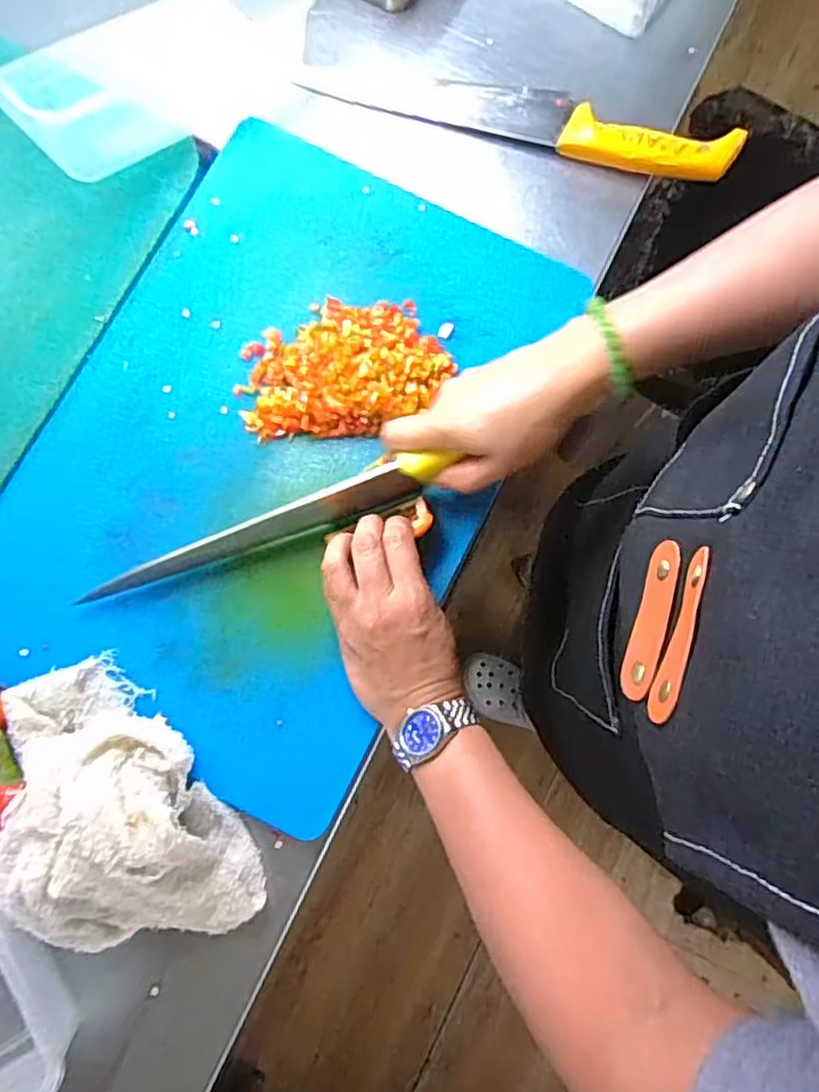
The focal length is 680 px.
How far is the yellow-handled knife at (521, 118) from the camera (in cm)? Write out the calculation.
Edge pixels: (292, 73), (734, 160)
Physical span across the line of sight ~ 35.8 cm
Apparent span = sqrt((734 - 292)**2 + (160 - 73)**2) = 450 px
Depth = focal length * physical span / apparent span = 680 * 35.8 / 450 = 54.1 cm
